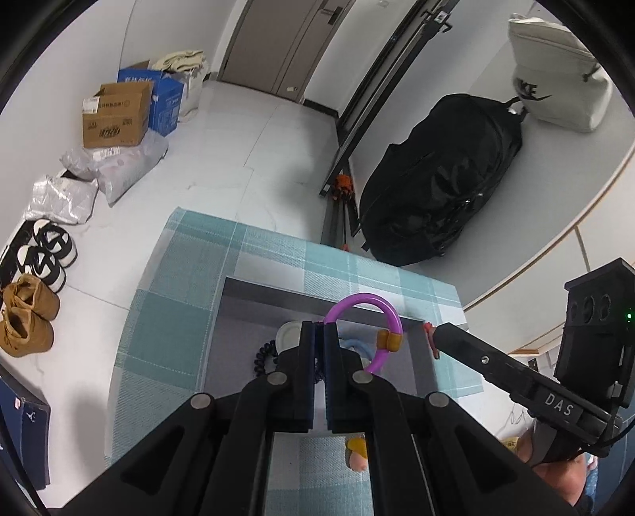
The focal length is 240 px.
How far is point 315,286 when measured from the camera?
263 mm

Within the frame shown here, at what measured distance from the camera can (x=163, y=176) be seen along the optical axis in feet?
2.59

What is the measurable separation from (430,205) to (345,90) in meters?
2.07

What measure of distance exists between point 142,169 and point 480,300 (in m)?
1.14

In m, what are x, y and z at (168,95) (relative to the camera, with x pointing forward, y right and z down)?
(0.717, -0.654, -0.775)

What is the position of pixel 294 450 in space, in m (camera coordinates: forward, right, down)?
(0.156, -0.018, 0.143)

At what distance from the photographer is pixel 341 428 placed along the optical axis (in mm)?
63

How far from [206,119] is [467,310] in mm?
1566

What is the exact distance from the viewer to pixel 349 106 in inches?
68.47

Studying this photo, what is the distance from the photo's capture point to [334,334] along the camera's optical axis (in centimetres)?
10.6

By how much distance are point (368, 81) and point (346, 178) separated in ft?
3.77

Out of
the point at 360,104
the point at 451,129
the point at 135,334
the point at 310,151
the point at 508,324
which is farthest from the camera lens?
the point at 360,104

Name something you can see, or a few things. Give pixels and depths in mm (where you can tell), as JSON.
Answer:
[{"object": "grey jewelry box", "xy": [254, 294], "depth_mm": 171}, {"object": "purple bangle", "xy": [373, 314]}, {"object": "small orange-pink trinket", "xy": [357, 453], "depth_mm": 159}, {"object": "teal checked tablecloth", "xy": [179, 294], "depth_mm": 189}, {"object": "black bead bracelet", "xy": [262, 355]}, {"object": "black bag", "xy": [441, 187], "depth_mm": 394}]

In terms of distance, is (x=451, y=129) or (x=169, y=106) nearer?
(x=451, y=129)

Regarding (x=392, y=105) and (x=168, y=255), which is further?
(x=392, y=105)

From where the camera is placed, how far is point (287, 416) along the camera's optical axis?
0.06m

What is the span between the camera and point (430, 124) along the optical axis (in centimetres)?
41.9

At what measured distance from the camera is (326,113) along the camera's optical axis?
6.586ft
